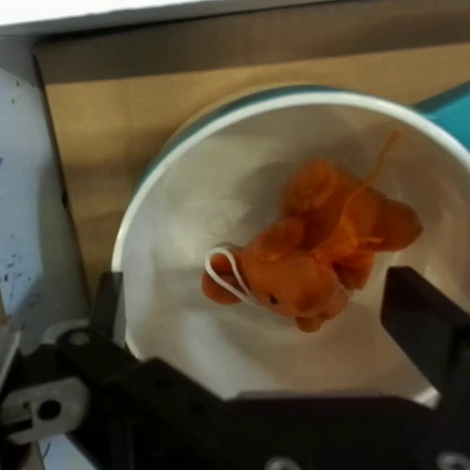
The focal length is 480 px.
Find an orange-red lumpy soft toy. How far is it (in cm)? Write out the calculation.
Position in the image: (309, 258)
Edges: (283, 195), (366, 280)
Apparent size = sqrt((366 - 283)^2 + (280 - 195)^2) = 119 px
Physical size: about 4.4 cm
Depth = focal length * physical size / apparent size = 480 * 4.4 / 119 = 17.7 cm
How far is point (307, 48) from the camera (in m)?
0.185
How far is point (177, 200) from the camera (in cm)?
19.8
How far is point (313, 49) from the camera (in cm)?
18.5
